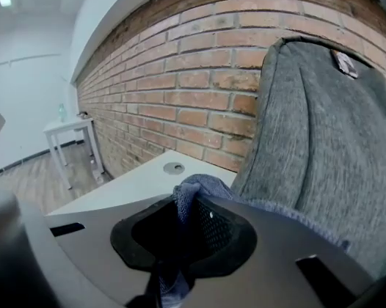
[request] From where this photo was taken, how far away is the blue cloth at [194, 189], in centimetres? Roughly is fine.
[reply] About 11 centimetres.
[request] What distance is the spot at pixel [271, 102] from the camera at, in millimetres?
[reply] I'd estimate 93 millimetres.
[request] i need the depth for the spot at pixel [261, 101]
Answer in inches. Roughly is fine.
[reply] Roughly 4 inches from the viewpoint.
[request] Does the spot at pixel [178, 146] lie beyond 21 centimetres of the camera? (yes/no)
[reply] yes
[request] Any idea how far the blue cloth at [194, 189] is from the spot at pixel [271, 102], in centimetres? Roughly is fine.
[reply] They're about 12 centimetres apart.
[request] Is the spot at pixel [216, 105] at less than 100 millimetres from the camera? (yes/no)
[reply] no
